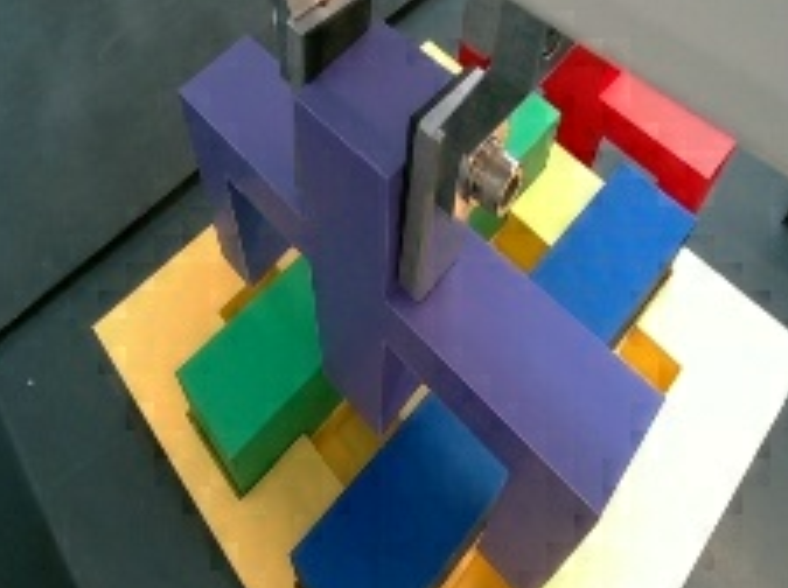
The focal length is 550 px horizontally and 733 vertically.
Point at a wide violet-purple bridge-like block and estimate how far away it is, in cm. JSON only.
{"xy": [316, 169], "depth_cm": 13.7}
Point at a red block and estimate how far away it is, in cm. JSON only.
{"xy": [684, 155], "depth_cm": 27.0}
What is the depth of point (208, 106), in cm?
17.9
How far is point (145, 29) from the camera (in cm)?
33.7
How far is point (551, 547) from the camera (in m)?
0.145
